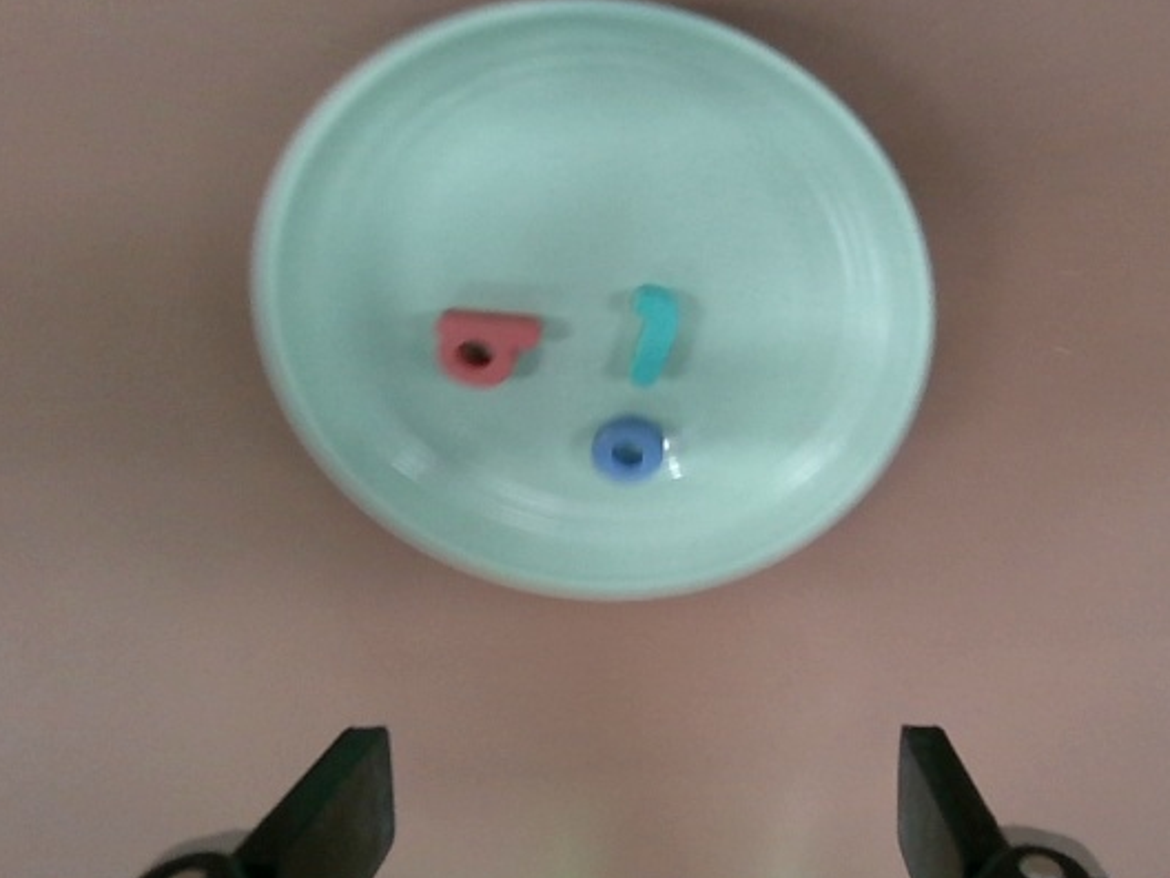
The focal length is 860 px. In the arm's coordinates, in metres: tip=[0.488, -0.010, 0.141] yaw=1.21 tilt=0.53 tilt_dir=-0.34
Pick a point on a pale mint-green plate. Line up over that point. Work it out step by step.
Pale mint-green plate: pixel (386, 145)
Spot straight below the gripper: (661, 367)
Gap right in the picture ≈ -0.074 m
Gap up in the picture ≈ 0.072 m
Picture right, in the arm's axes = (cos(yaw), sin(yaw)) = (cos(1.21), sin(1.21)) = (0.353, 0.936)
Picture up, in the arm's axes = (-sin(yaw), cos(yaw)) = (-0.936, 0.353)
Move = gap right × picture right + gap up × picture up = -0.074 × (0.353, 0.936) + 0.072 × (-0.936, 0.353) = (-0.094, -0.044) m
Goal = tip + move = (0.488, -0.010) + (-0.094, -0.044) = (0.394, -0.054) m
Length of the move = √((-0.094)² + (-0.044)²) = 0.104 m
Lined up before the move (within 0.02 m)? 0.104 ≥ 0.02, so no
